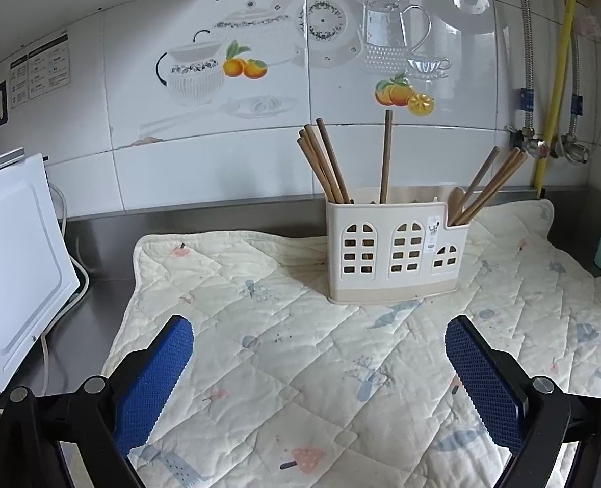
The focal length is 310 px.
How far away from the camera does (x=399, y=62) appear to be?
402 mm

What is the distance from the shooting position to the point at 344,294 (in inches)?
16.30

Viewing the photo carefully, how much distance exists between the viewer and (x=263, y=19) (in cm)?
36.5

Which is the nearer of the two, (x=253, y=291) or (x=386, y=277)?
(x=386, y=277)

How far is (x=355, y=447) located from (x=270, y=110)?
1.417ft

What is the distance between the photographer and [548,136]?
1.425 feet

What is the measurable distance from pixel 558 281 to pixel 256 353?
48.4cm

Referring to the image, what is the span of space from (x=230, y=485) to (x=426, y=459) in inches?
6.45

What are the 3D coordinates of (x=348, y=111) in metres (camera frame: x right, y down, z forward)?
(0.070, -0.198, 0.435)

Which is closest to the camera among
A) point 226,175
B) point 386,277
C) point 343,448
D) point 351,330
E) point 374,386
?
point 343,448

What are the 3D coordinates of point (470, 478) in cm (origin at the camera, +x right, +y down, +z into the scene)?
(13.5, 19.8, 17.6)

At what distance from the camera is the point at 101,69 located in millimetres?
372

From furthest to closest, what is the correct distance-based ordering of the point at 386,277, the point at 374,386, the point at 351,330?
the point at 386,277 → the point at 351,330 → the point at 374,386

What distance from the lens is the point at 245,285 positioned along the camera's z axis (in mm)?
468

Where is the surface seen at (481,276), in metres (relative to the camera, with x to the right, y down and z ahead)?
(0.288, 0.055, 0.442)

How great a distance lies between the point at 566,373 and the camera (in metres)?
0.238

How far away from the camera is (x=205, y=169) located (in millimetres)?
464

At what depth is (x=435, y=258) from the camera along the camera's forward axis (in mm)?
390

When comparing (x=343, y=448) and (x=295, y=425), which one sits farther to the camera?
(x=295, y=425)

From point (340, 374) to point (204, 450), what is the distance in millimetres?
158

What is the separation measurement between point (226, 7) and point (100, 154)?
31.0 centimetres

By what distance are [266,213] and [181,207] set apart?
0.141 m
